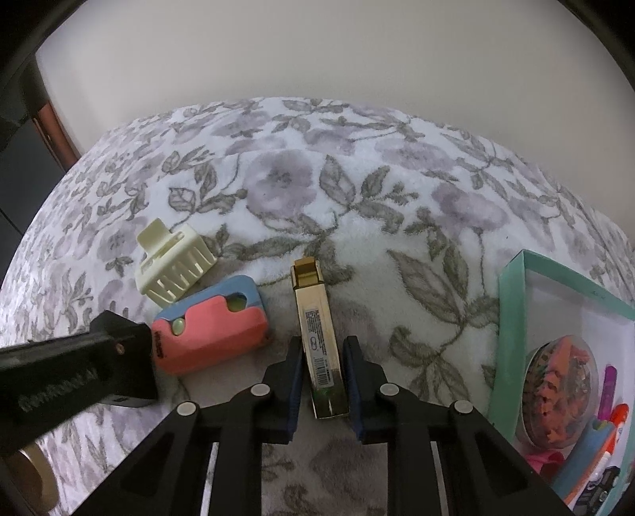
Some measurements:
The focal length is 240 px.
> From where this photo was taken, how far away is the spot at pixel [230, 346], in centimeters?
11.1 cm
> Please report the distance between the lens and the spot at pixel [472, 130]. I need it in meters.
0.228 m
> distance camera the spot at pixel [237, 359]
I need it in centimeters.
12.3 cm
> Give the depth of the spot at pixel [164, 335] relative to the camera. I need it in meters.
0.110 m
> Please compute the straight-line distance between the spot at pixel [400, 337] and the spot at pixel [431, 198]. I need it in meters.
0.111 m
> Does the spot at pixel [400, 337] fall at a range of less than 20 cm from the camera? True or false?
true
